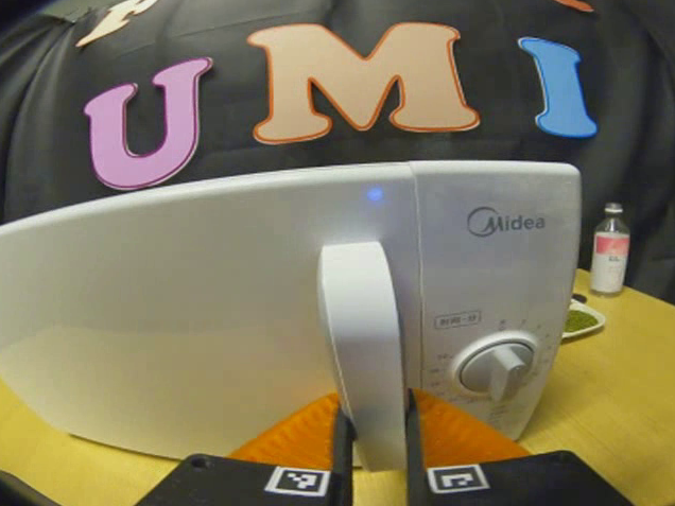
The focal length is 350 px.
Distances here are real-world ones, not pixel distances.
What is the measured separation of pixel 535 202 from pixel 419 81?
484 mm

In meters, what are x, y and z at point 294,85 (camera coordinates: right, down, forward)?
(-0.080, -0.321, 0.507)

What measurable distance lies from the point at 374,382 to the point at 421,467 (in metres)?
0.04

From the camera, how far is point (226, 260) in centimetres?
12.0

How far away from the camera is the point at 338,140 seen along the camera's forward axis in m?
0.54

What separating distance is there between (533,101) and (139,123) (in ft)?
2.31

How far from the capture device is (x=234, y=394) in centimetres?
14.0

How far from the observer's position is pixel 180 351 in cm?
13.3

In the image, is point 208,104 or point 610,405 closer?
point 610,405

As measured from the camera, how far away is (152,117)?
1.699 ft

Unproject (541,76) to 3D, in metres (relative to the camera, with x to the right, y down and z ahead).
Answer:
(0.338, -0.356, 0.432)

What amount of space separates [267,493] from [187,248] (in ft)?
0.32

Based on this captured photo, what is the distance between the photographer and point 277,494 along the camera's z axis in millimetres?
61

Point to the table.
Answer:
(673, 388)

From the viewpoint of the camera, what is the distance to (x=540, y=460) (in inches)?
2.39

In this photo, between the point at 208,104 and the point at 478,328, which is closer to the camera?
the point at 478,328

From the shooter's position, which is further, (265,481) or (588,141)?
(588,141)

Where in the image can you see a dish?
(580, 320)

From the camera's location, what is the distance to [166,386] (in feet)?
0.47

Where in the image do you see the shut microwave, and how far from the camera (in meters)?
(206, 301), 0.124 meters
